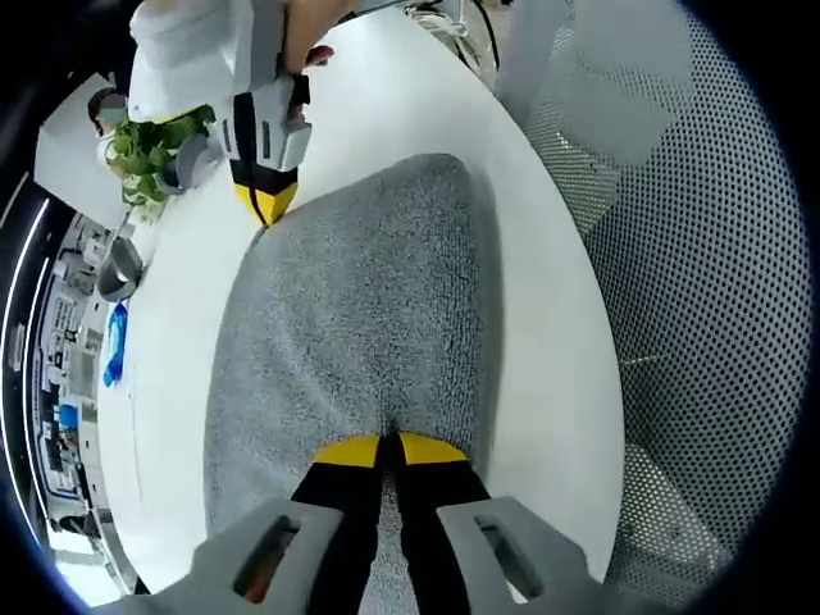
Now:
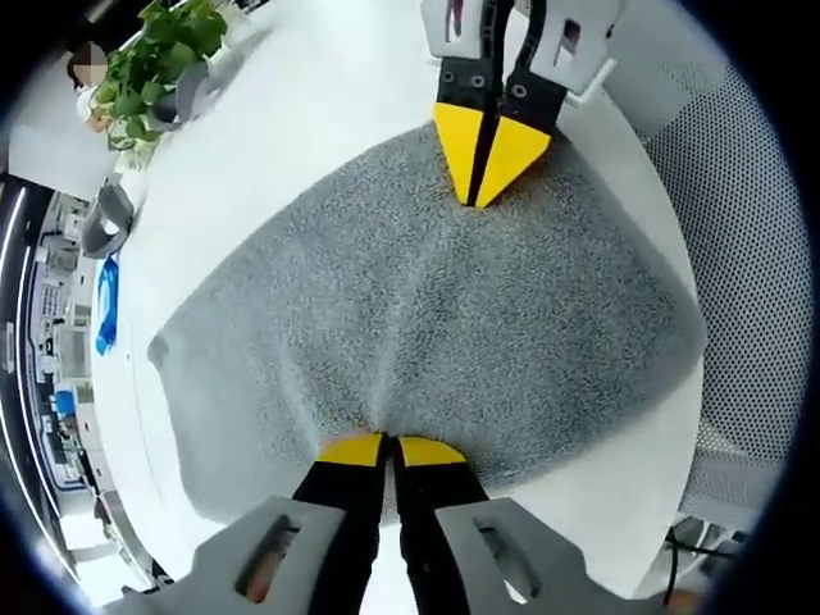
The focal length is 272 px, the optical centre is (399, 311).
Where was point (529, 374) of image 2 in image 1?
hidden
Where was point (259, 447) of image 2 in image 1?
[212, 488]
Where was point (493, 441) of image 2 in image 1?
hidden
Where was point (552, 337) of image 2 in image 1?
hidden
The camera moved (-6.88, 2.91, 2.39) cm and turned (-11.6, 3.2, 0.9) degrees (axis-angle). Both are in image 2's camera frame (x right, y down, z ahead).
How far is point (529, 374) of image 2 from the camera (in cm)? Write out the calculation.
Same point in image 1: hidden, so can't triangulate
Estimated depth ≈ 10.1 cm
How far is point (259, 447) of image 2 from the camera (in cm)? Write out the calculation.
Same point in image 1: (212, 488)
Lens distortion: too large to triangulate
Estimated depth ≈ 13.4 cm
